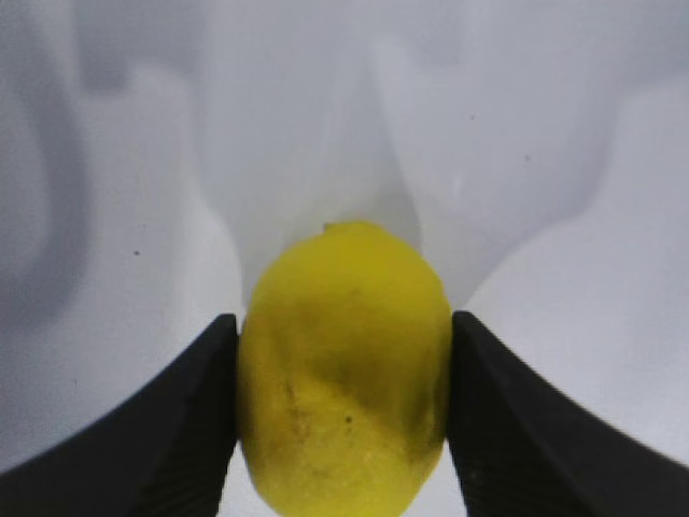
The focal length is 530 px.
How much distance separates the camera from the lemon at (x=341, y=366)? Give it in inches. 3.9 inches
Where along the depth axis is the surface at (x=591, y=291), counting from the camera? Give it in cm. 13.8 centimeters
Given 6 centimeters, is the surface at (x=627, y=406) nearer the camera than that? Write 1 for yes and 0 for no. 0
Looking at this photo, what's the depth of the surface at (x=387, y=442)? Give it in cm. 10.1 centimeters
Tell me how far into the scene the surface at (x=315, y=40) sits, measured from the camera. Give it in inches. 4.8 inches
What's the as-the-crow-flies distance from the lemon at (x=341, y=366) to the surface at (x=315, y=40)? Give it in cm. 7.4 centimeters
